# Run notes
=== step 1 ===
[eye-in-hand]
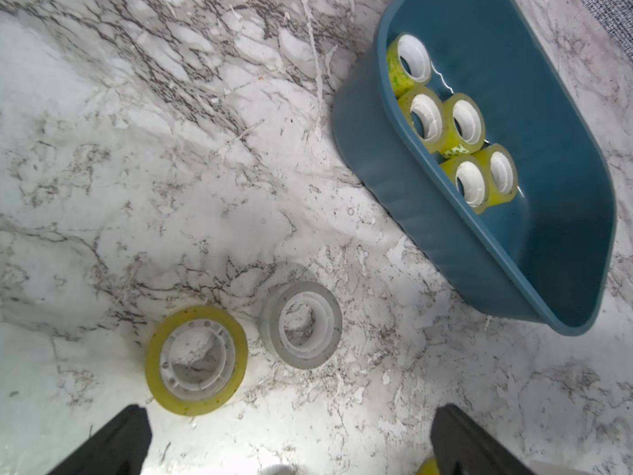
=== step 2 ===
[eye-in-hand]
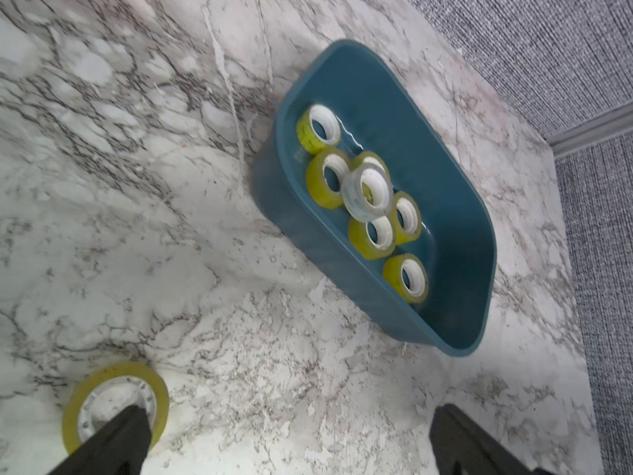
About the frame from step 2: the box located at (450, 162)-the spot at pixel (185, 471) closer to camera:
The spot at pixel (185, 471)
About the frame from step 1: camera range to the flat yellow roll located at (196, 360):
14.9 centimeters
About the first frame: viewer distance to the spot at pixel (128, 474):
7.9 centimeters
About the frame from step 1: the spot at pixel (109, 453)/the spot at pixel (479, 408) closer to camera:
The spot at pixel (109, 453)
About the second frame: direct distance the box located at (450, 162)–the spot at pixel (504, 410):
29.3 centimeters
